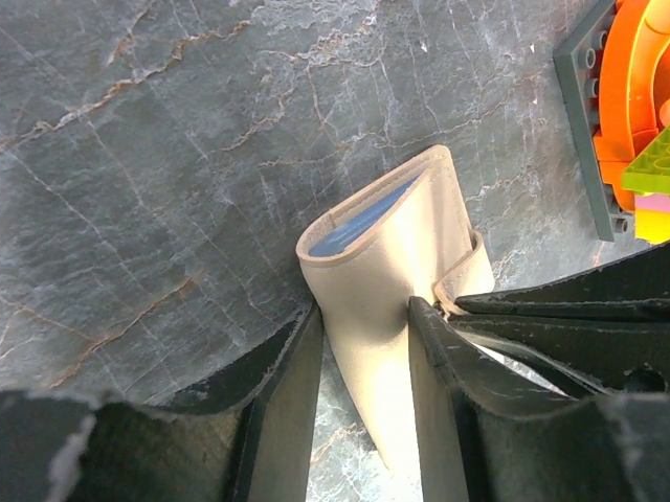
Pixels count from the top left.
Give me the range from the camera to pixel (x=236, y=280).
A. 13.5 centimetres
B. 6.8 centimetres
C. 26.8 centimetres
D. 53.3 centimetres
A
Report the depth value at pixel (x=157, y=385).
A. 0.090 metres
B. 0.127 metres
B
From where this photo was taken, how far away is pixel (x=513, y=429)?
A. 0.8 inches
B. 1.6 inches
B
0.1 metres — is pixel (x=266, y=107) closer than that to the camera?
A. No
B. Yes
A
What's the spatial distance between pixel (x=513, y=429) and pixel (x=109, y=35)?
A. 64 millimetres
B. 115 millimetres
B
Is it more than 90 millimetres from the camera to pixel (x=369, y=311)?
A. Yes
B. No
A
